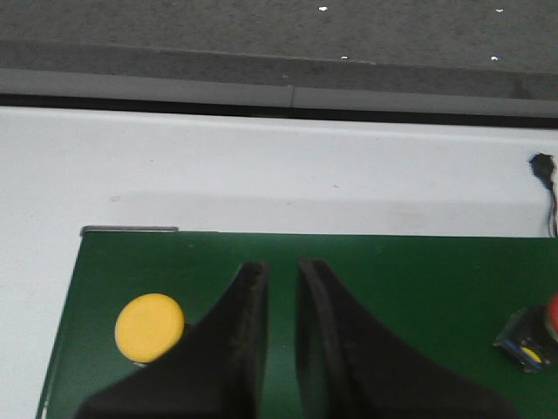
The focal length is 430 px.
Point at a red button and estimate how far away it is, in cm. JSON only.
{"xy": [534, 336], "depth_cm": 31.0}
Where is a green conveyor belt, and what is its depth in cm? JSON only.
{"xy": [401, 279], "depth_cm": 33.9}
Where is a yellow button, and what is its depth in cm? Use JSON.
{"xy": [150, 326], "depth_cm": 25.5}
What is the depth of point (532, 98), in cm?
47.2
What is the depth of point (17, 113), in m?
0.49
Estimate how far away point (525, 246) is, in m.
0.36
